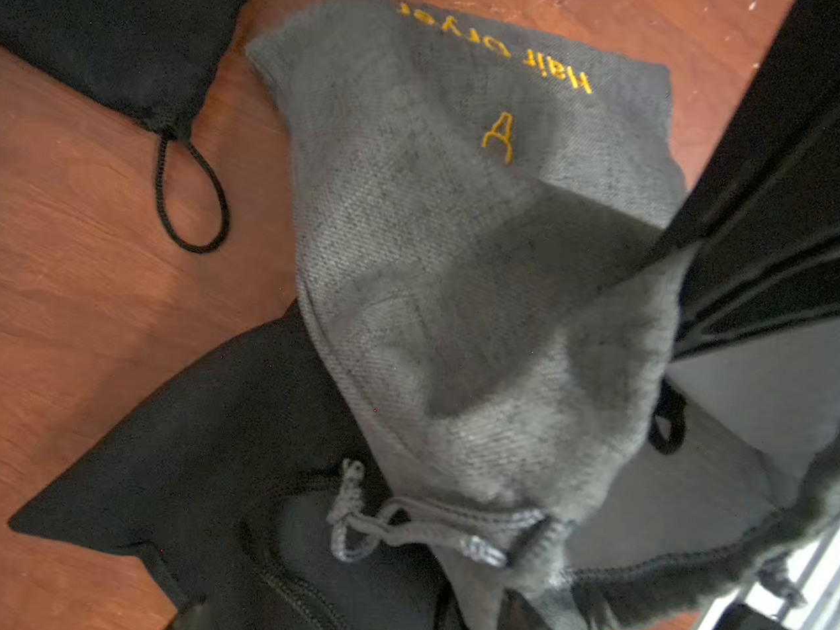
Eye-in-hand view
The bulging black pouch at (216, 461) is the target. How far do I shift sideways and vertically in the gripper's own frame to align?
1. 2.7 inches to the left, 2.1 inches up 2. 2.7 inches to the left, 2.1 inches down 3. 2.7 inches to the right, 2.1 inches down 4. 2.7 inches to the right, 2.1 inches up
2
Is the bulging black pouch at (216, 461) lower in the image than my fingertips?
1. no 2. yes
1
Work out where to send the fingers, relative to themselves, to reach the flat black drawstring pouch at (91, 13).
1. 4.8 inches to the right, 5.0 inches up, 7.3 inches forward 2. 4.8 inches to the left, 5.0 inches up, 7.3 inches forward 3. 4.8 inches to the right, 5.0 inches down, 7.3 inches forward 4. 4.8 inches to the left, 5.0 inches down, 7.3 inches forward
2
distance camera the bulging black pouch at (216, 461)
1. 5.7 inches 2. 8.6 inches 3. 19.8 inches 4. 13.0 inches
2
